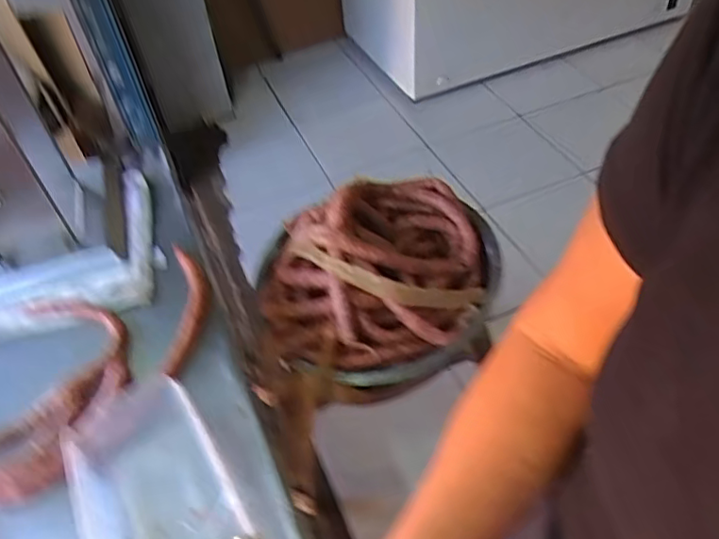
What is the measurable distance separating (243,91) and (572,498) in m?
2.24

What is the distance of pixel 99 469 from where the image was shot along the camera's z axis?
717 millimetres

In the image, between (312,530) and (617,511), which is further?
(312,530)

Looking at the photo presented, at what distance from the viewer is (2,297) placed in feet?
3.01

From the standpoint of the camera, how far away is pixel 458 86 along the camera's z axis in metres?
2.15

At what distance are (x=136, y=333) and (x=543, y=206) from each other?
1.33m

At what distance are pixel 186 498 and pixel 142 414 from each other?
0.12 m

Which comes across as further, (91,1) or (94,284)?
(91,1)

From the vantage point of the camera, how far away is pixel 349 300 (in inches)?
38.24

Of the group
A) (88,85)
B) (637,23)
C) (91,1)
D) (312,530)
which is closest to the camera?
(312,530)

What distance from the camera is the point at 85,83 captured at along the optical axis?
173.8 centimetres

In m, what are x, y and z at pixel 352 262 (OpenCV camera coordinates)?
(-0.011, -0.011, 0.959)

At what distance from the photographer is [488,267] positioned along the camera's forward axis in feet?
3.45

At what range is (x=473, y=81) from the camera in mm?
2201

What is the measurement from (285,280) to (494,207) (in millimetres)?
1029

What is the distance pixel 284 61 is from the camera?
6.992 feet

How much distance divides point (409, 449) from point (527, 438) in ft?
3.32

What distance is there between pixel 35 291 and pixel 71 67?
40.67 inches

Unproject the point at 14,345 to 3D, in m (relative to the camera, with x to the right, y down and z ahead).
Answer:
(-0.507, 0.112, 0.874)

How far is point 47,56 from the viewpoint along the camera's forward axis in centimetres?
165.9

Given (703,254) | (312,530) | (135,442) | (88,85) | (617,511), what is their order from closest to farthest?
(703,254)
(617,511)
(135,442)
(312,530)
(88,85)

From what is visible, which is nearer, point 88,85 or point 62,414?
point 62,414

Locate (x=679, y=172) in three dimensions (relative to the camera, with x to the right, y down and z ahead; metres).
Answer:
(0.128, -0.039, 0.238)
